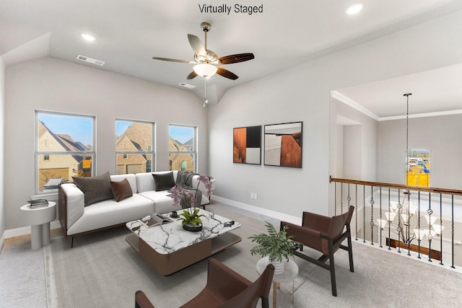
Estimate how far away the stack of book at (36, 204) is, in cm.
283.3
